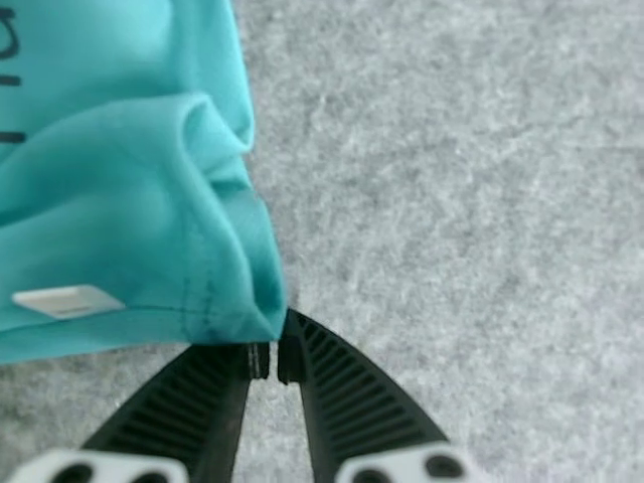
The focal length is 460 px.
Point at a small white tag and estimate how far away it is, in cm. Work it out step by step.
Pixel: (65, 300)
Endpoints: (24, 307), (114, 297)
Size in the image = √((114 - 24)² + (307 - 297)²) = 91 px
Physical size ≈ 2.5 cm
Distance from the camera = focal length × physical size / size in the image = 460 × 2.5 / 91 = 12.6 cm
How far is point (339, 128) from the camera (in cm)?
12.8
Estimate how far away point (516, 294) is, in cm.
13.3
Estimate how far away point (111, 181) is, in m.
0.122
